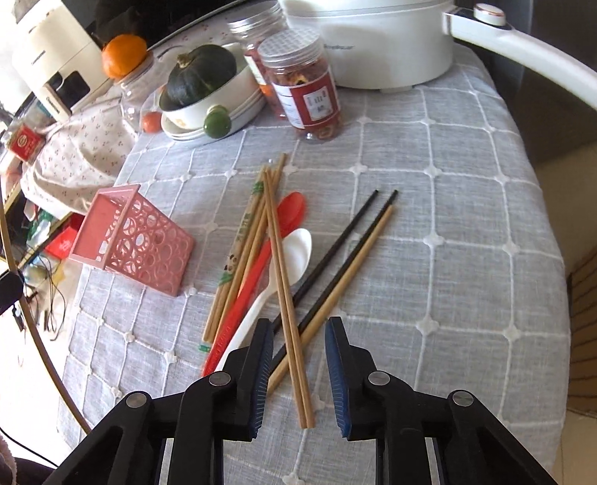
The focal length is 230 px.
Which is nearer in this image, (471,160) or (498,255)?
(498,255)

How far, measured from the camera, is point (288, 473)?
15.8 cm

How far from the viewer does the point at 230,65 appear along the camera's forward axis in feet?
0.92

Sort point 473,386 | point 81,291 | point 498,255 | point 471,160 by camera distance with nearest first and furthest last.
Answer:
point 473,386 < point 498,255 < point 471,160 < point 81,291

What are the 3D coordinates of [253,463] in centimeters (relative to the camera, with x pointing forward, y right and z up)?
(16.8, -3.6, -17.2)

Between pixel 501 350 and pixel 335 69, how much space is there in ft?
1.08

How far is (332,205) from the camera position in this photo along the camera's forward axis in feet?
0.81

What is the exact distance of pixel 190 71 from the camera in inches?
10.32

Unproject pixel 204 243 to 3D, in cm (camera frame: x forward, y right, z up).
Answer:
(27.2, -9.9, 0.8)

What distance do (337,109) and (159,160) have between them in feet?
0.91

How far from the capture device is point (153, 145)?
39.0cm

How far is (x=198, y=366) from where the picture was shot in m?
0.22

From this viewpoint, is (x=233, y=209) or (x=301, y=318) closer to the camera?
(x=301, y=318)

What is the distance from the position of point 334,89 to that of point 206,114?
0.509 ft

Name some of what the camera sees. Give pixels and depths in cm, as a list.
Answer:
- counter (466, 231): 19.6 cm

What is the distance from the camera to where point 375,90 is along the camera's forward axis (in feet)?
0.95

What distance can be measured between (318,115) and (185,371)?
27.8cm

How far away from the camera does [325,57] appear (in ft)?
0.67
